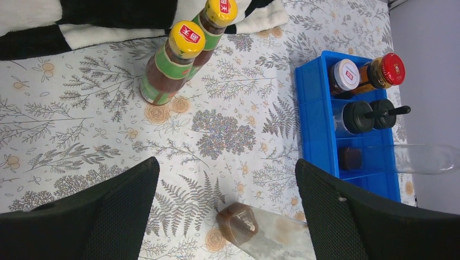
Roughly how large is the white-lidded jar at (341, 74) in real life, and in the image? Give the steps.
Physical size ≈ 5.8 cm
Edge pixels: (338, 61), (347, 91)
Size in the image = √((347 − 338)² + (91 − 61)²) = 31 px
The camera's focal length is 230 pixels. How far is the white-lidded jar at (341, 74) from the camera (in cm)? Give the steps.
Distance = focal length × physical size ÷ size in the image = 230 × 5.8 ÷ 31 = 43.0 cm
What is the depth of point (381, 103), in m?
0.463
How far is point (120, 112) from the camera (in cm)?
35.4
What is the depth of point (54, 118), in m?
0.316
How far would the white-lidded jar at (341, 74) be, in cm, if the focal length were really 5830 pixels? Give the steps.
Distance = focal length × physical size ÷ size in the image = 5830 × 5.8 ÷ 31 = 1090.8 cm
